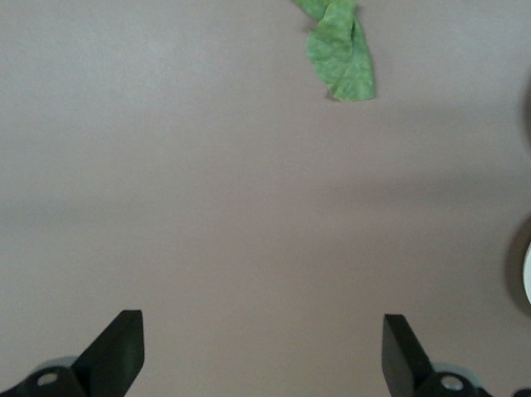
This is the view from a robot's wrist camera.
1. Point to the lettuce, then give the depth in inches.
(340, 46), 18.5 inches
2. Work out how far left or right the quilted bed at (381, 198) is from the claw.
No quilted bed in view, so I can't say.
